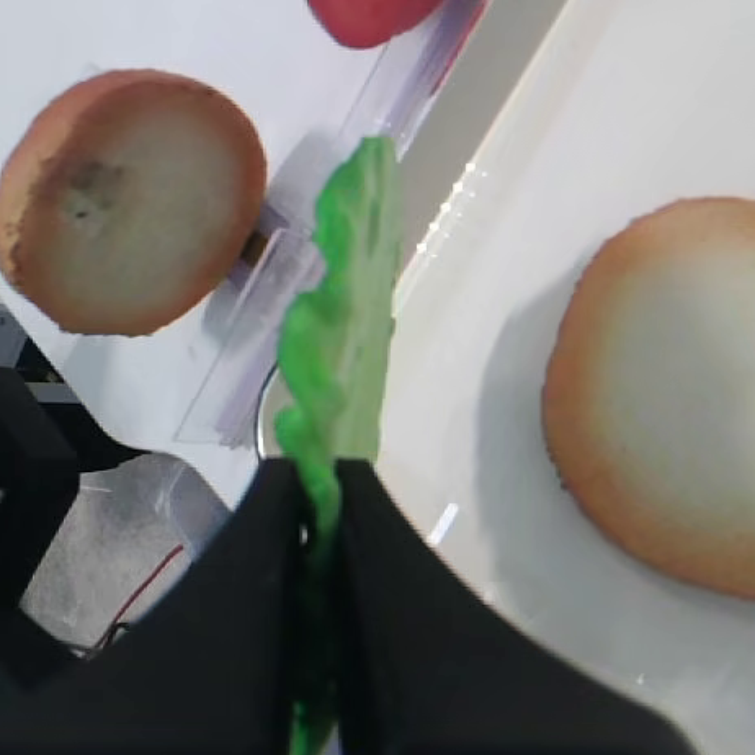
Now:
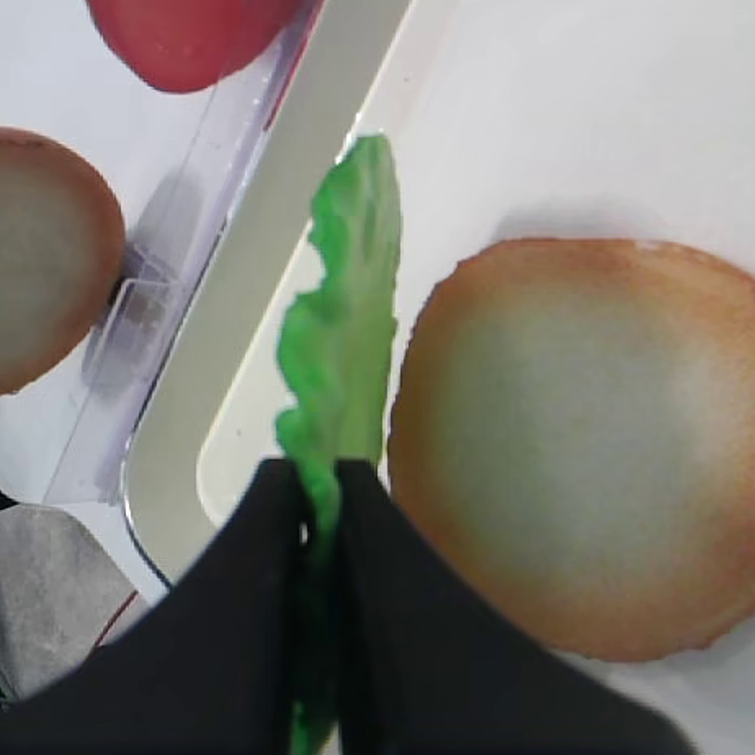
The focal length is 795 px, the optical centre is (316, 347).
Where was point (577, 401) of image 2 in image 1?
[751, 356]
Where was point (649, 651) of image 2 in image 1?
out of view
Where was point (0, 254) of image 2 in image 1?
[160, 197]
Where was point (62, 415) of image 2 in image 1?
[179, 365]
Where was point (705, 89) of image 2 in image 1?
out of view
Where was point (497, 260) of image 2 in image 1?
[672, 220]
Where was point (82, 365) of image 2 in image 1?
[205, 315]
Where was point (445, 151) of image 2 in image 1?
[608, 120]
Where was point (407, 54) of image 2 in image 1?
[573, 27]
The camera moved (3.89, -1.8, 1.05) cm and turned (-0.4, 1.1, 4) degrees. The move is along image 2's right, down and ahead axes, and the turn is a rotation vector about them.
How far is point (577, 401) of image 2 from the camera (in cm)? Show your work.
In image 1: (751, 356)
Lens distortion: small
Corrected for the turn = (751, 356) rotated by (0.4, -1.1, -4) degrees = (731, 321)
Disparity in x = 731 - 577 = 154 px
Pixels from centre = 731 - 316 = 415 px
Depth = (focal length * move right - pixels from centre * move ahead) / disparity = (795 * 3.89 - 415 * 1.05) / 154 = (3092.55 - 435.75) / 154 = 2656.8 / 154 = 17.3 cm
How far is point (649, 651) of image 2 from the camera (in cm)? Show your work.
In image 1: out of view, so can't triangulate
Estimated depth ≈ 16.9 cm
